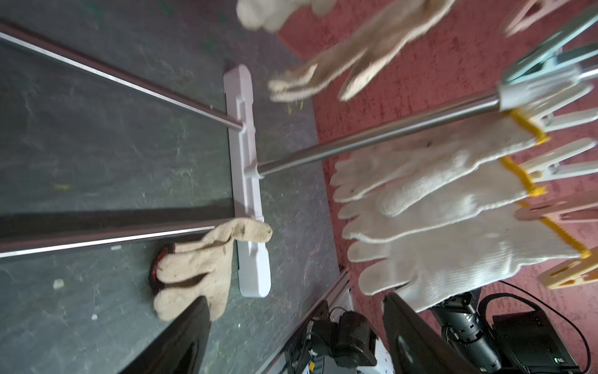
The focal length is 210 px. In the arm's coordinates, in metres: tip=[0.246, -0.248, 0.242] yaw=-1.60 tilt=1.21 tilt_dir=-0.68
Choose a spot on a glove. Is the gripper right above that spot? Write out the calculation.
Glove: pixel (200, 257)
Spot straight below the gripper: (99, 288)
Offset right in the image ≈ 0.078 m
Offset up in the image ≈ 0.029 m
Image right, in the arm's axes = (cos(yaw), sin(yaw)) = (cos(-1.60), sin(-1.60)) = (-0.029, -1.000)
Image up, in the arm's axes = (-sin(yaw), cos(yaw)) = (1.000, -0.029)
Move = offset right × image right + offset up × image up = 0.078 × (-0.029, -1.000) + 0.029 × (1.000, -0.029) = (0.027, -0.079) m
Target = tip + move = (0.246, -0.248) + (0.027, -0.079) = (0.273, -0.327) m
Distance to move = √(0.027² + (-0.079)²) = 0.083 m
Lined up (within 0.02 m)? 0.083 ≥ 0.02, so no
